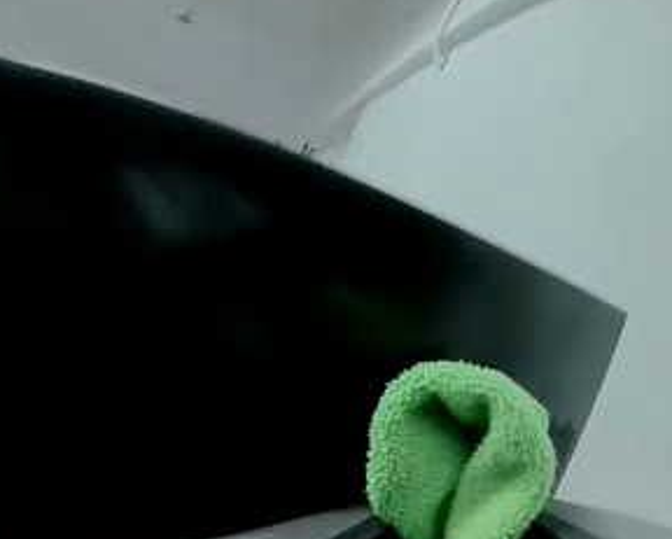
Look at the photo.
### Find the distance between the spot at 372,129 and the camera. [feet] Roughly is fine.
about 6 feet

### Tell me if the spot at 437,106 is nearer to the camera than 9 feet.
yes

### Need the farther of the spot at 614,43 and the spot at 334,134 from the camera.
the spot at 334,134

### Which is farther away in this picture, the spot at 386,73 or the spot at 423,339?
the spot at 386,73

